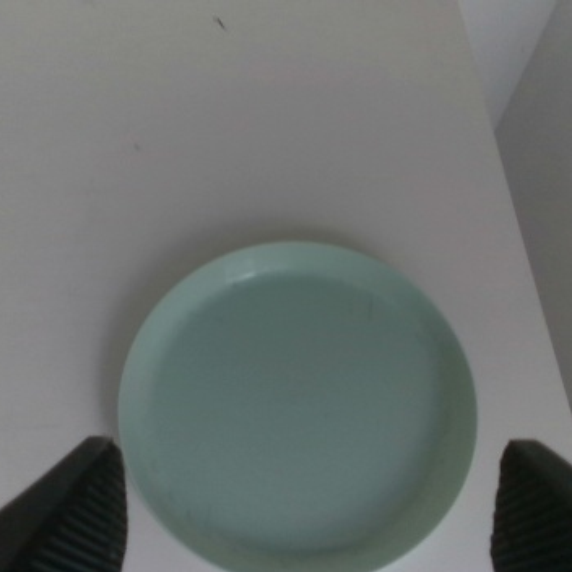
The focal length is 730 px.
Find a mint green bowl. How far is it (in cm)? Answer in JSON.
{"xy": [299, 411], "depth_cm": 39.8}
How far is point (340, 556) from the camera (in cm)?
35.9
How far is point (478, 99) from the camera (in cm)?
48.9
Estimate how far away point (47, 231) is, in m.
0.438
